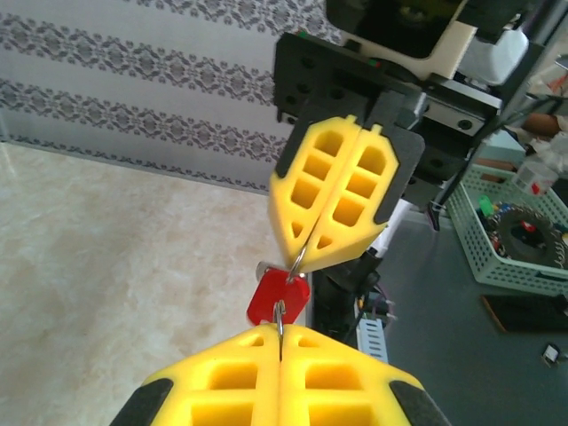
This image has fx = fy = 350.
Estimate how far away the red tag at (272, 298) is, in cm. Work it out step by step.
Real size ≈ 2.1 cm
Edges: (256, 291), (300, 311)
Apparent size = √((300 − 256)² + (311 − 291)²) = 48 px
Distance from the camera = focal length × real size ÷ apparent size = 350 × 2.1 ÷ 48 = 15.3 cm
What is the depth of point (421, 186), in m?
0.185
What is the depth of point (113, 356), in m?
0.462
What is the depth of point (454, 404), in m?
0.502
